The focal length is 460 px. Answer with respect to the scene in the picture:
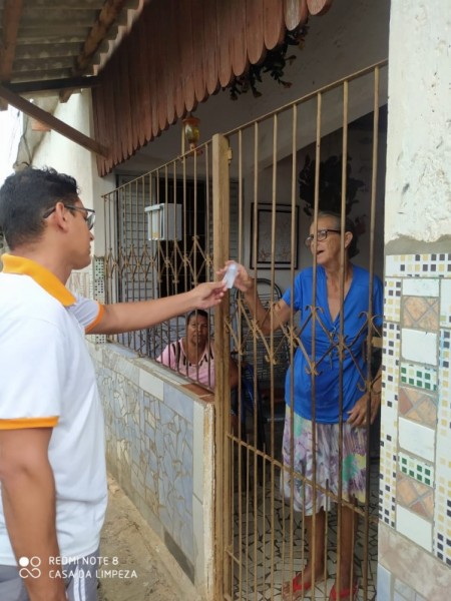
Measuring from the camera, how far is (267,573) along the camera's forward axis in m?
2.35

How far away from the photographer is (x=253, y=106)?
405 centimetres

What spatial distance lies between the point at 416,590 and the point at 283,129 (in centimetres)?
320

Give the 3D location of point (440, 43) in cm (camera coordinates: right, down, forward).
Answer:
(48, -57, 102)

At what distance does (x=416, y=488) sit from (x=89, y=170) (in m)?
3.77

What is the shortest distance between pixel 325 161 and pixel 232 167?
0.91 m

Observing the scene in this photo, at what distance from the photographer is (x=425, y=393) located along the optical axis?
3.58 ft

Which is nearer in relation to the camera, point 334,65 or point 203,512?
point 203,512

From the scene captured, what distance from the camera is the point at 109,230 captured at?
4070mm

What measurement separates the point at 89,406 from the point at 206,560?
4.59ft

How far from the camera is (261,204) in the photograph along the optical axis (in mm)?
4520

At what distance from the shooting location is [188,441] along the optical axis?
240 centimetres

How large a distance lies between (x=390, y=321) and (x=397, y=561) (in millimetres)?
609

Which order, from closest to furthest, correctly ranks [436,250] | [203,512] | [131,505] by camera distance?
[436,250]
[203,512]
[131,505]

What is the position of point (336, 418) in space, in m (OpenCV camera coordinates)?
(0.47, 0.50, 1.96)

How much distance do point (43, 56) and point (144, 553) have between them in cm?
346

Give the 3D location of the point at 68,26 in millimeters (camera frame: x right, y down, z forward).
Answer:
(-1008, -1762, 2975)

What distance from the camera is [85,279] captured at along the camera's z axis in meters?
4.36

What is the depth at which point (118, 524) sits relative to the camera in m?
3.14

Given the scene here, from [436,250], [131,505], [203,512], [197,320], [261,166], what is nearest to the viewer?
[436,250]

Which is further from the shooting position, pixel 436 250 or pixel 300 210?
pixel 300 210

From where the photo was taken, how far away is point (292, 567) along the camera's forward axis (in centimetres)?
180

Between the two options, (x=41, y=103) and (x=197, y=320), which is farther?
(x=41, y=103)
